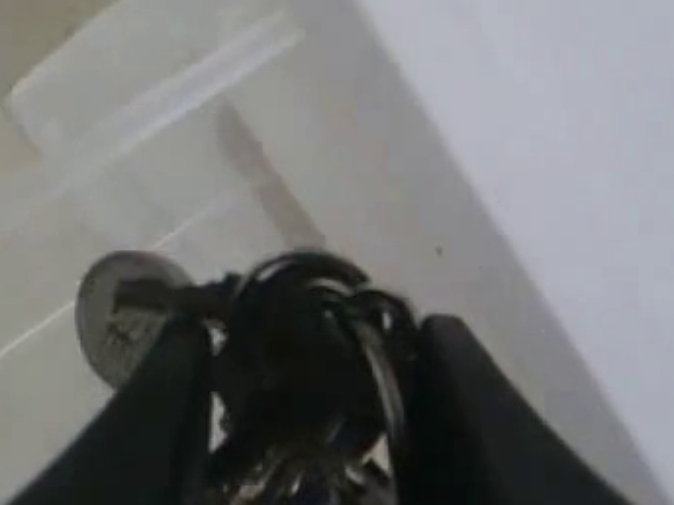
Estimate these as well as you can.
Query: Next: pixel (128, 42) or pixel (671, 296), which is closer to the camera?
A) pixel (671, 296)
B) pixel (128, 42)
Result: A
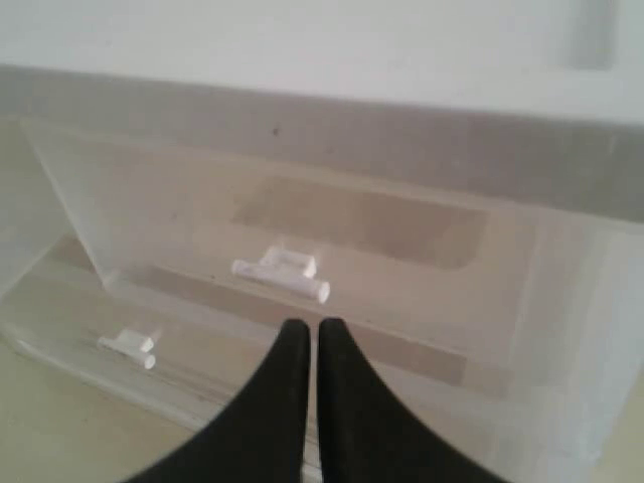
Query: Next: pixel (443, 349) or pixel (229, 382), which is closer to the camera?
A) pixel (229, 382)
B) pixel (443, 349)
Result: B
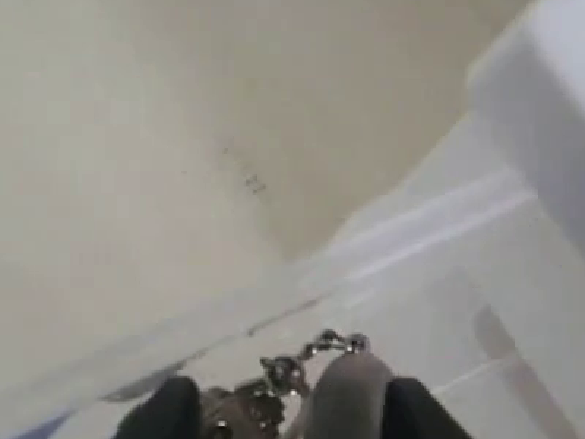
Query: Next: pixel (82, 40) or pixel (547, 154), which is closer to the camera?
A) pixel (547, 154)
B) pixel (82, 40)
Result: A
